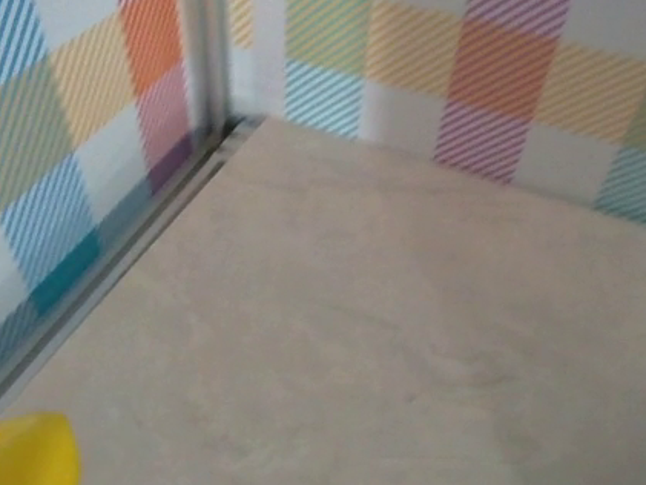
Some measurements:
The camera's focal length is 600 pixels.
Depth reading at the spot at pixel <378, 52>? 59.0 cm
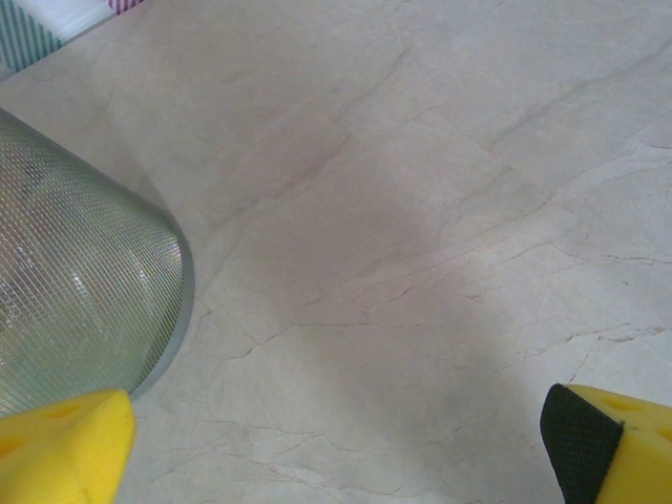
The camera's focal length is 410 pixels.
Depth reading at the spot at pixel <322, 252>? 34.6 cm
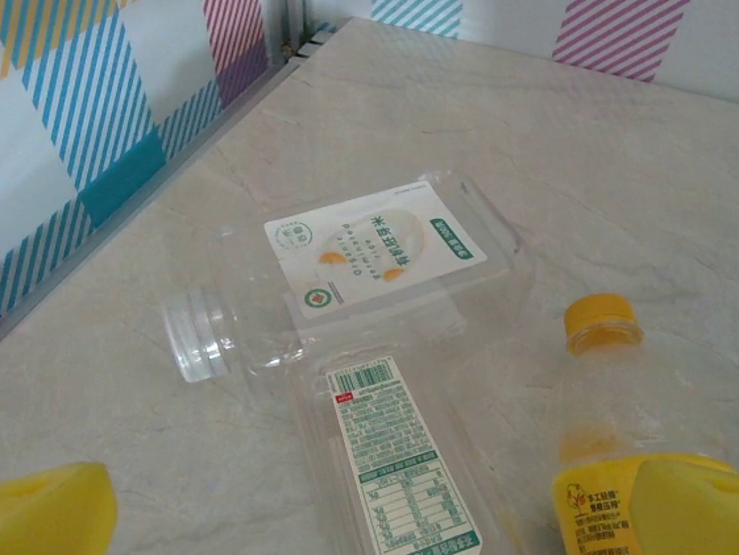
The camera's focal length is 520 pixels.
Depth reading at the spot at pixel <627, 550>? 15.5 cm
